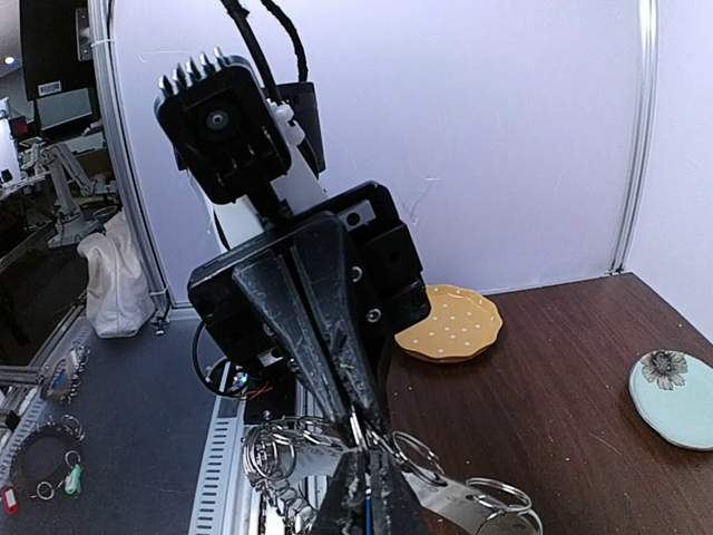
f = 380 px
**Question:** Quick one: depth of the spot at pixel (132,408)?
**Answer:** That's 46.9 cm.

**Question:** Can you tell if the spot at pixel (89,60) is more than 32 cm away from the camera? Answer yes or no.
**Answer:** Yes

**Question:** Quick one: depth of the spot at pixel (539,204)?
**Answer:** 69.4 cm from the camera.

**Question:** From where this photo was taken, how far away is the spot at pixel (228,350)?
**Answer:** Close to 17.3 cm.

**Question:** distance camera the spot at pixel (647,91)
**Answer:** About 57.3 cm.

